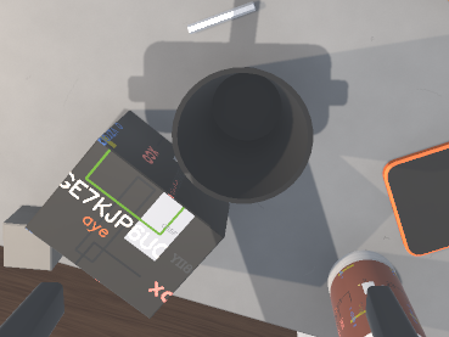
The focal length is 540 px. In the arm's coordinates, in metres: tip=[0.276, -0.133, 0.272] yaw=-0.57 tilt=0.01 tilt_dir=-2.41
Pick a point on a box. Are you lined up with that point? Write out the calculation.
Box: pixel (132, 215)
Spot straight below the gripper: (245, 101)
Gap right in the image ≈ -0.064 m
Gap up in the image ≈ -0.054 m
Image right, in the arm's axes = (cos(yaw), sin(yaw)) = (cos(-0.57), sin(-0.57)) = (0.842, -0.540)
Image up, in the arm's axes = (-sin(yaw), cos(yaw)) = (0.540, 0.842)
Move = gap right · image right + gap up · image up = -0.064 · (0.842, -0.540) + (-0.054) · (0.540, 0.842) = (-0.083, -0.011) m
New position = tip + move = (0.276, -0.133) + (-0.083, -0.011) = (0.193, -0.144) m
Length of the move = √((-0.083)² + (-0.011)²) = 0.084 m
Lined up (within 0.02 m)? 0.084 ≥ 0.02, so no
